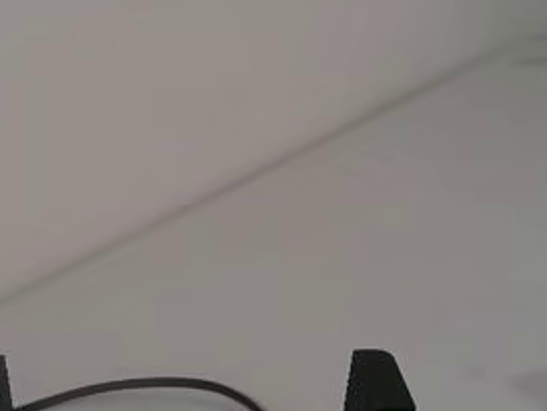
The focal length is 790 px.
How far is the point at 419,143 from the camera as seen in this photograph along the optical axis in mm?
651

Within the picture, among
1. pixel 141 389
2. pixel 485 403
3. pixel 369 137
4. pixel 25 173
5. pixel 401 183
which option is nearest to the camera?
pixel 485 403

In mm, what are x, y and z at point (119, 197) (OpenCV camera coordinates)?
(-111, -6, 566)

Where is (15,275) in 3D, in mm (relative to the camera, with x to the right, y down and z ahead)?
(-173, 46, 512)

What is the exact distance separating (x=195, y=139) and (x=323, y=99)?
142 mm

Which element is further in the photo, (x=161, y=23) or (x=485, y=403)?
(x=161, y=23)

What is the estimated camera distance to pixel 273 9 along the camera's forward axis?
2.096ft

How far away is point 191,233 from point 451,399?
0.264 meters

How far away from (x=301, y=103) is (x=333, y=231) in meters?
0.179

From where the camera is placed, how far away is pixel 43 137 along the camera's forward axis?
50.8 cm

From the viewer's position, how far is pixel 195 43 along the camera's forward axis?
0.589 metres

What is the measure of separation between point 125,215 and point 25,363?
0.527 ft

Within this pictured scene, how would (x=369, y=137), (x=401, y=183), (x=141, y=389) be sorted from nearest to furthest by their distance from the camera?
(x=141, y=389) < (x=401, y=183) < (x=369, y=137)

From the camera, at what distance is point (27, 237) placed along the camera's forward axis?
0.515 meters

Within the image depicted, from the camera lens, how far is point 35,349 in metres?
0.457

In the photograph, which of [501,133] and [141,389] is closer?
[141,389]

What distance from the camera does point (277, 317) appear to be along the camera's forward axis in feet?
1.491

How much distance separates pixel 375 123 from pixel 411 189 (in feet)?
0.502

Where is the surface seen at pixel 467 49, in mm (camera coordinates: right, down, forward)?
(187, -150, 833)

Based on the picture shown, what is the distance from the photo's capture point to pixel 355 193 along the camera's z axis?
58.7 centimetres

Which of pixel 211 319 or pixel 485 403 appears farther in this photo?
pixel 211 319

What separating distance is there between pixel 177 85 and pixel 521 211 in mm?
250

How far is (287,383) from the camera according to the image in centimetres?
39.6
